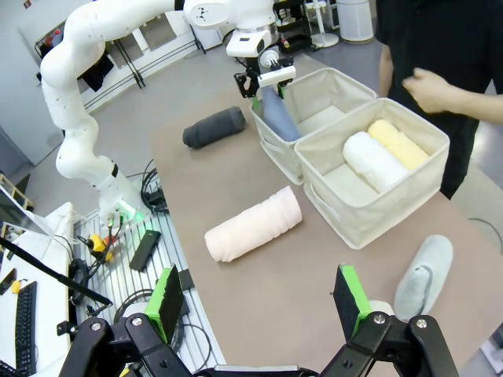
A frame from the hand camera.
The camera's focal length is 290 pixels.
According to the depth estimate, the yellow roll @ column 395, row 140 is 60cm from the camera.
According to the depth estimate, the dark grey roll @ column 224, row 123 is 88cm from the camera.
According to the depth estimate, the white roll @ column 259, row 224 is 59cm from the camera.
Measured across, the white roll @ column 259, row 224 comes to 8cm.
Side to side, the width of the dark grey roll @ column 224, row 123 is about 8cm.
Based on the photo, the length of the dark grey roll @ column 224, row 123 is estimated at 21cm.
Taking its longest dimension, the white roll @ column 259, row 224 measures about 21cm.
